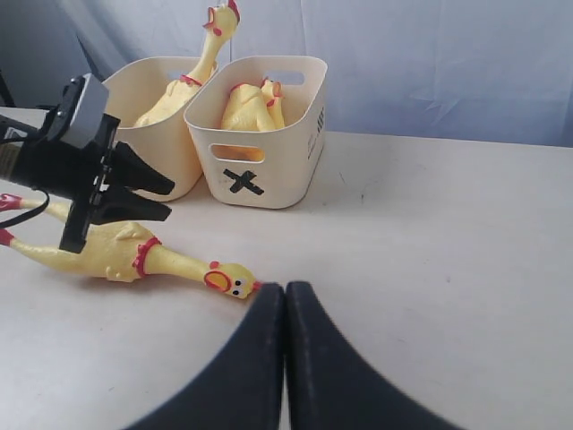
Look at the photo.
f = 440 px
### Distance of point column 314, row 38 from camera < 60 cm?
Nope.

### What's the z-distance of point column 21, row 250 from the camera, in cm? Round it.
58

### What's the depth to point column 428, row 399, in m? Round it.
0.44

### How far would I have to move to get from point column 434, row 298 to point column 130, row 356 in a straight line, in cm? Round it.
37

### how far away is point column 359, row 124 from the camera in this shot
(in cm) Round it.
97

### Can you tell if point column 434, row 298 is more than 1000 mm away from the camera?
Nope.

